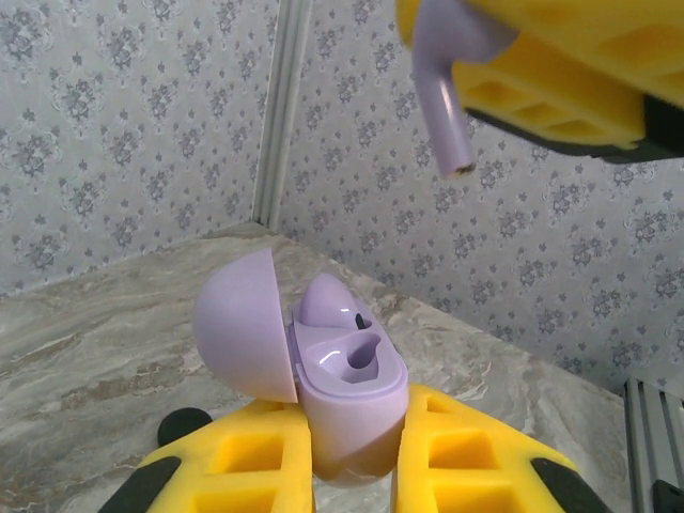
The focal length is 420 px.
Give me the range from the camera to the lavender earbud at pixel (x=444, y=102). Use a full sentence. Write "unknown" for anything that's not in the picture.
=> Judging by eye, the lavender earbud at pixel (x=444, y=102) is 6.8 cm from the camera.
Is there an open lavender charging case in view?
=> Yes
